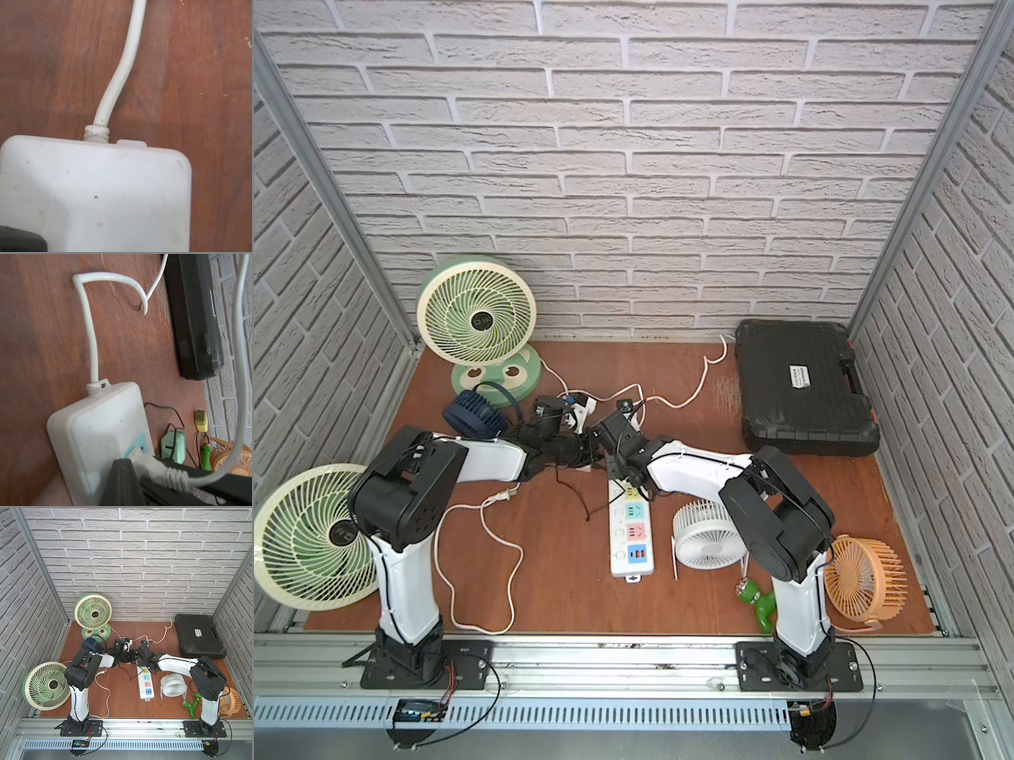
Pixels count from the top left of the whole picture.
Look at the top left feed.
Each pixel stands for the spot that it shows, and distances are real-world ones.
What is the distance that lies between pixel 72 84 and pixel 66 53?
0.018m

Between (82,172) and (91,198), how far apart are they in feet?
0.039

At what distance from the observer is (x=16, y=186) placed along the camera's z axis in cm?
11.8

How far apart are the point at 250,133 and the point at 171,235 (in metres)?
0.066

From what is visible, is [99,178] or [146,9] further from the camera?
[146,9]

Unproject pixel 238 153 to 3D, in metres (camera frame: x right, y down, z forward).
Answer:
(0.055, 0.014, 0.149)

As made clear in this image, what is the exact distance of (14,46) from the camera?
0.514 feet

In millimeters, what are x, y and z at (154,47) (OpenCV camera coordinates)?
(14, -38, 164)

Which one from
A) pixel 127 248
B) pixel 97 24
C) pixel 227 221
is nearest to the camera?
pixel 127 248

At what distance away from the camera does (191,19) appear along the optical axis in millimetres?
171

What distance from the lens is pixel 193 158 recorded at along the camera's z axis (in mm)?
146

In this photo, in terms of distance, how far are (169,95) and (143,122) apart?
0.020 m

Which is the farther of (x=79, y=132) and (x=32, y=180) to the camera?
(x=79, y=132)

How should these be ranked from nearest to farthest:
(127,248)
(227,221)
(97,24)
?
(127,248) → (227,221) → (97,24)

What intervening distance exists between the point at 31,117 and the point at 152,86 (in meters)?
0.065

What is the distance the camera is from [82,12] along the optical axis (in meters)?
0.167

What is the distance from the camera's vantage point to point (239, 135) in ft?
0.498

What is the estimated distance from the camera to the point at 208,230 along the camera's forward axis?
5.32 inches

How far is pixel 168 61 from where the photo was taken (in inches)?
6.37

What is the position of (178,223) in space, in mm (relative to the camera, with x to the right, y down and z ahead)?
(23, 41, 126)

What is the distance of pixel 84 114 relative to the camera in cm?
14.8

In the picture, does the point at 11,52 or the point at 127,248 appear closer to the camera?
the point at 127,248

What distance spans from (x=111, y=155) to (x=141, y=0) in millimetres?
85
